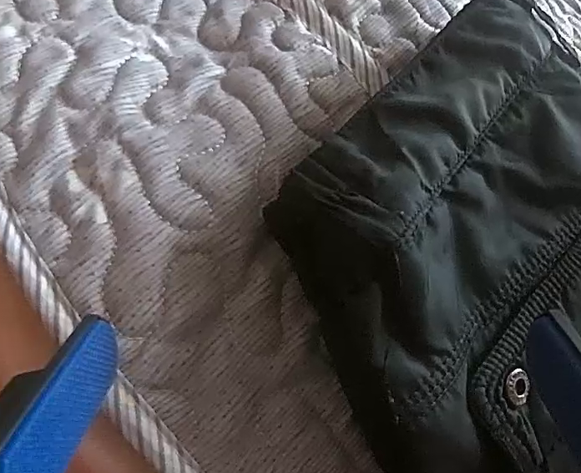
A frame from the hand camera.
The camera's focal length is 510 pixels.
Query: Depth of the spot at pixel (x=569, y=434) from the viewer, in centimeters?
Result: 8.8 centimeters.
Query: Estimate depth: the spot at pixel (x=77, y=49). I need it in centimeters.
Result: 16.2 centimeters.
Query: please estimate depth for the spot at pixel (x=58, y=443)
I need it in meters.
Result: 0.084 meters.
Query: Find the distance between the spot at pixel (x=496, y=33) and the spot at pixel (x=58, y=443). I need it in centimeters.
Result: 18.7 centimeters.
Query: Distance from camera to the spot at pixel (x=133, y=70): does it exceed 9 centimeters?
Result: Yes.
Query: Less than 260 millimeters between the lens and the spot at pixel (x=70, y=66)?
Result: Yes.
